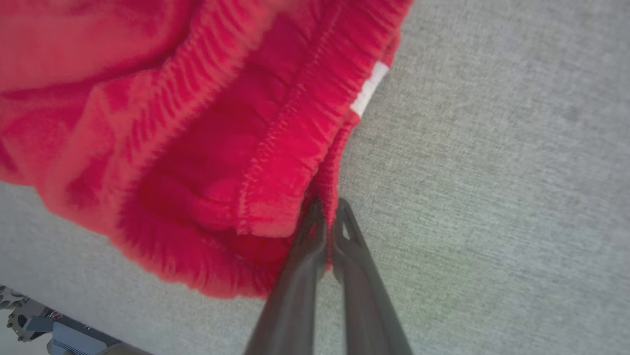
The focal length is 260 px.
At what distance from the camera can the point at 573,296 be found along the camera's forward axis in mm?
93

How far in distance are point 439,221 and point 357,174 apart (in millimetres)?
35

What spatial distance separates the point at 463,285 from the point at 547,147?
5.8cm

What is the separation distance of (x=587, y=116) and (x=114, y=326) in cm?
22.7

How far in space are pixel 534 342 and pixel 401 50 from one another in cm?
12.2

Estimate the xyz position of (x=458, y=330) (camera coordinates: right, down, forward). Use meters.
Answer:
(0.057, 0.061, 0.102)

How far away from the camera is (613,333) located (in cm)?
9.3

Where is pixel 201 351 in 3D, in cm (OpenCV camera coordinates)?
(-5.5, 8.5, 12.7)

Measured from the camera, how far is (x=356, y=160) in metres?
0.097

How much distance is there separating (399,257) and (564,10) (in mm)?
101

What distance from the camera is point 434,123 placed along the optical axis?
9.1 cm

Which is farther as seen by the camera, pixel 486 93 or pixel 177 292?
pixel 177 292

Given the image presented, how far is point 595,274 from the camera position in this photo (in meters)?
0.091

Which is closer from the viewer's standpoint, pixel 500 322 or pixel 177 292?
pixel 500 322

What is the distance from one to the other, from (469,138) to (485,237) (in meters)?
0.037

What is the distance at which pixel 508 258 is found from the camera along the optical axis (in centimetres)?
9.5

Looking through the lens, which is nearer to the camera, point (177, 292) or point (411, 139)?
point (411, 139)

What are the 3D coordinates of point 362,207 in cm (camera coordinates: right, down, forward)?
(1.8, 1.1, 10.0)

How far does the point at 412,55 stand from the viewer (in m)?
0.089

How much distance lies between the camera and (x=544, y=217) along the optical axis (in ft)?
0.298

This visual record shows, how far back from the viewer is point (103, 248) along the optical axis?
12.5 centimetres
